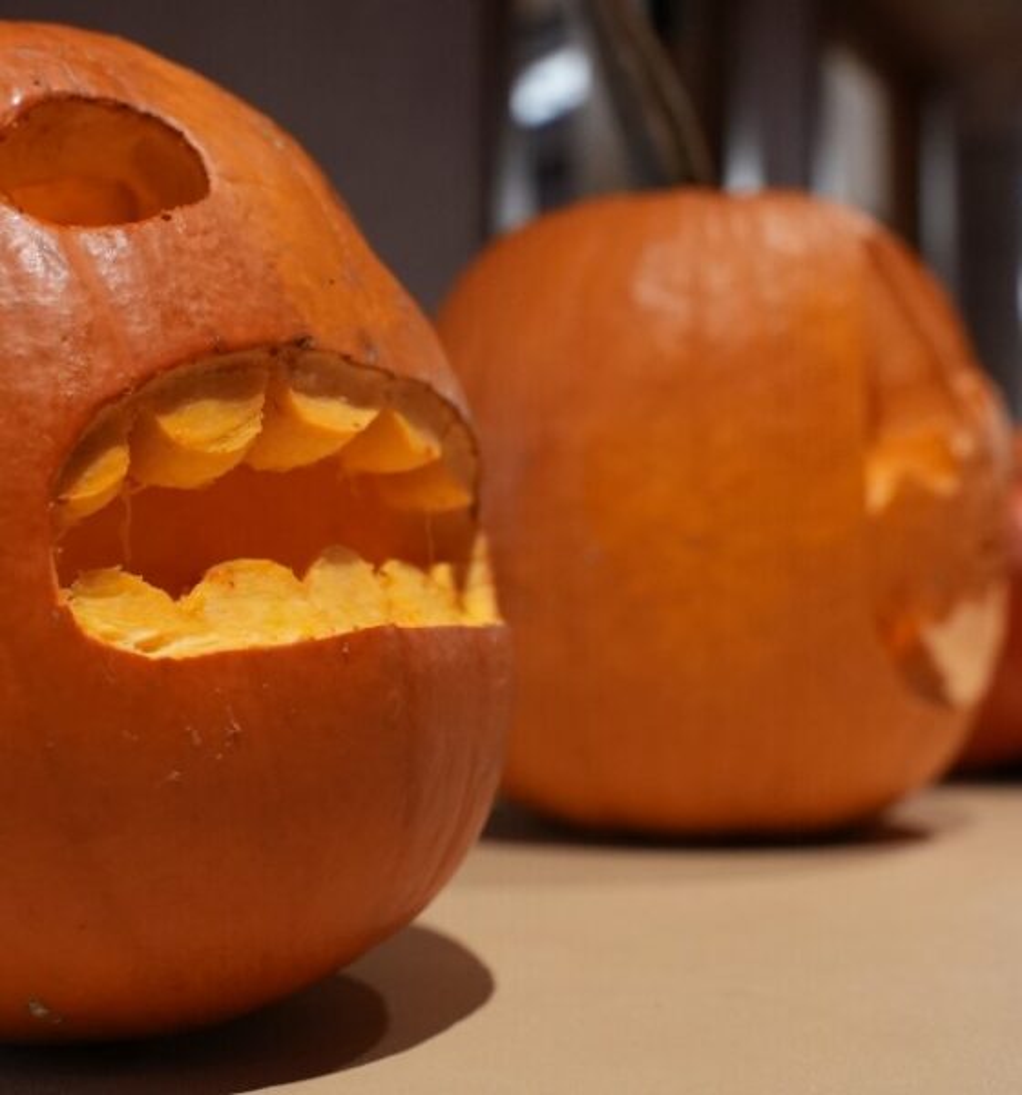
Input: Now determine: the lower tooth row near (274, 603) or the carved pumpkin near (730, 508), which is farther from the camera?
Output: The carved pumpkin.
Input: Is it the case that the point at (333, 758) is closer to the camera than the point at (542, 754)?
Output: Yes.
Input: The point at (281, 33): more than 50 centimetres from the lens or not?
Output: Yes.
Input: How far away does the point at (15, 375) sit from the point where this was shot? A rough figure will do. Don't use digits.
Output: Sixty-seven centimetres.
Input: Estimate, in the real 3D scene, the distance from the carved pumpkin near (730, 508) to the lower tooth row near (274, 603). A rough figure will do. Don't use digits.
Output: Thirty-six centimetres.
